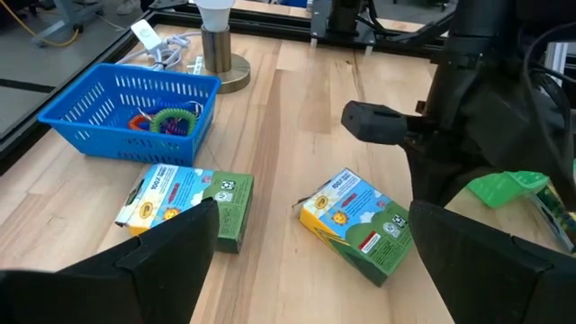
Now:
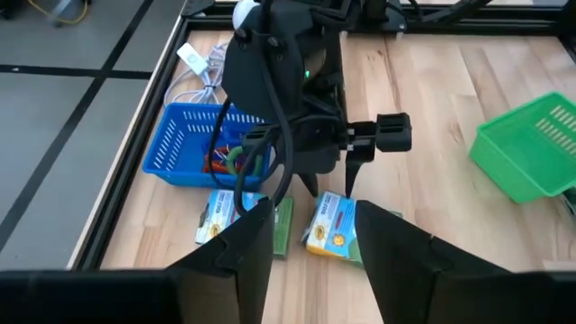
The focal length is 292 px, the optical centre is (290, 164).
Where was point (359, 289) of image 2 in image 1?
[295, 290]
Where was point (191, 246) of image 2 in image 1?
[82, 221]
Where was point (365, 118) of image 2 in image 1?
[326, 113]
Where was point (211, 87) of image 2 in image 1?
[162, 65]
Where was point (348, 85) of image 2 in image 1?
[312, 83]
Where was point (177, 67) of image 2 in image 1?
[131, 49]
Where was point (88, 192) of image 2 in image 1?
hidden
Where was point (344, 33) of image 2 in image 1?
[314, 41]
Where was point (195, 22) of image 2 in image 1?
[163, 14]
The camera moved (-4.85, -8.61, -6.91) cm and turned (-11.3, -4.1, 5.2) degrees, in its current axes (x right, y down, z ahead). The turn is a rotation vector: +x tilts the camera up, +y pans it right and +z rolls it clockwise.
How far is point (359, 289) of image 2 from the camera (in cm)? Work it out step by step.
Same point in image 1: (295, 290)
Lens distortion: small
Corrected for the turn = (295, 290) rotated by (11.3, 4.1, -5.2) degrees = (323, 225)
Shift in y = 225 − 289 = -64 px
Pixels from centre = 225 − 164 = 61 px
Depth = (focal length × move down − pixels from centre × move ahead) / shift = (292 × (-8.61) − 61 × (-6.91)) / (-64) = (-2514.12 − (-421.51)) / (-64) = -2092.61 / (-64) = 32.7 cm
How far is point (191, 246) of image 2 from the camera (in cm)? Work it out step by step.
Same point in image 1: (82, 221)
Lens distortion: small
Corrected for the turn = (82, 221) rotated by (11.3, 4.1, -5.2) degrees = (119, 178)
Shift in x = 119 − 191 = -72 px
Pixels from centre = 119 − 290 = -171 px
Depth = (focal length × move right − pixels from centre × move ahead) / shift = (292 × (-4.85) − (-171) × (-6.91)) / (-72) = (-1416.2 − 1181.61) / (-72) = -2597.81 / (-72) = 36.1 cm
